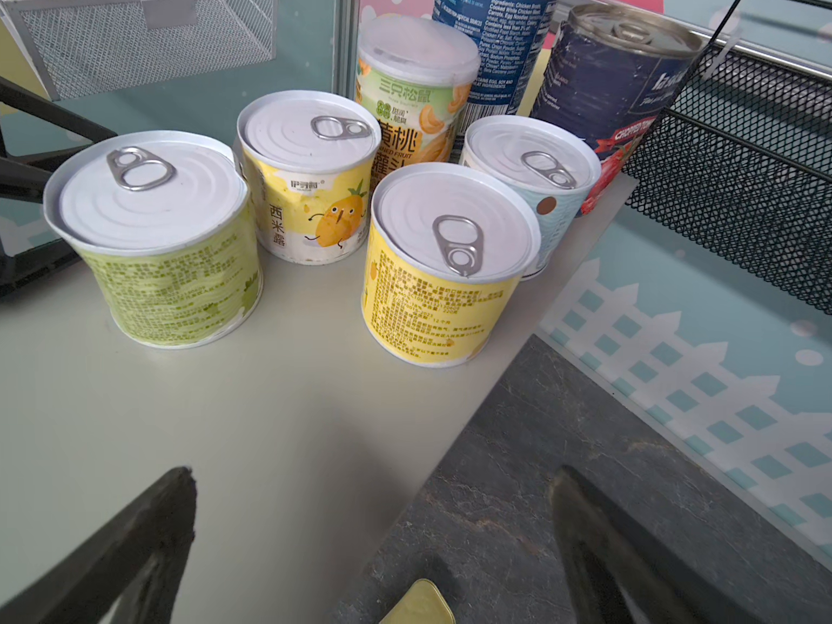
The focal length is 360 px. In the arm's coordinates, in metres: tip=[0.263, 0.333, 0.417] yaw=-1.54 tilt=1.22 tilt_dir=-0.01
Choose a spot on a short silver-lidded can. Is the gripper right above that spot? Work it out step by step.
Short silver-lidded can: at (523, 149)
Going straight down, the gripper lands at: (350, 539)
Gap right in the image ≈ 0.087 m
Gap up in the image ≈ 0.167 m
Image right, in the arm's axes = (cos(yaw), sin(yaw)) = (cos(-1.54), sin(-1.54)) = (0.031, -1.000)
Image up, in the arm's axes = (-sin(yaw), cos(yaw)) = (1.000, 0.031)
Move = gap right · image right + gap up · image up = 0.087 · (0.031, -1.000) + 0.167 · (1.000, 0.031) = (0.170, -0.082) m
Goal = tip + move = (0.263, 0.333) + (0.170, -0.082) = (0.433, 0.251) m
Distance to move = √(0.170² + (-0.082)²) = 0.189 m
Lined up (within 0.02 m)? 0.189 ≥ 0.02, so no
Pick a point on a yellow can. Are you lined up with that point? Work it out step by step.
Yellow can: at (307, 134)
Going straight down, the gripper lands at: (350, 539)
Gap right in the image ≈ -0.034 m
Gap up in the image ≈ 0.157 m
Image right, in the arm's axes = (cos(yaw), sin(yaw)) = (cos(-1.54), sin(-1.54)) = (0.031, -1.000)
Image up, in the arm's axes = (-sin(yaw), cos(yaw)) = (1.000, 0.031)
Move = gap right · image right + gap up · image up = -0.034 · (0.031, -1.000) + 0.157 · (1.000, 0.031) = (0.156, 0.039) m
Goal = tip + move = (0.263, 0.333) + (0.156, 0.039) = (0.419, 0.372) m
Distance to move = √(0.156² + 0.039²) = 0.161 m
Lined up (within 0.02 m)? 0.161 ≥ 0.02, so no
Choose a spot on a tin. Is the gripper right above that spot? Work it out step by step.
Tin: at (145, 201)
Going straight down, the gripper lands at: (350, 539)
Gap right in the image ≈ -0.090 m
Gap up in the image ≈ 0.095 m
Image right, in the arm's axes = (cos(yaw), sin(yaw)) = (cos(-1.54), sin(-1.54)) = (0.031, -1.000)
Image up, in the arm's axes = (-sin(yaw), cos(yaw)) = (1.000, 0.031)
Move = gap right · image right + gap up · image up = -0.090 · (0.031, -1.000) + 0.095 · (1.000, 0.031) = (0.092, 0.093) m
Goal = tip + move = (0.263, 0.333) + (0.092, 0.093) = (0.355, 0.426) m
Distance to move = √(0.092² + 0.093²) = 0.131 m
Lined up (within 0.02 m)? 0.131 ≥ 0.02, so no
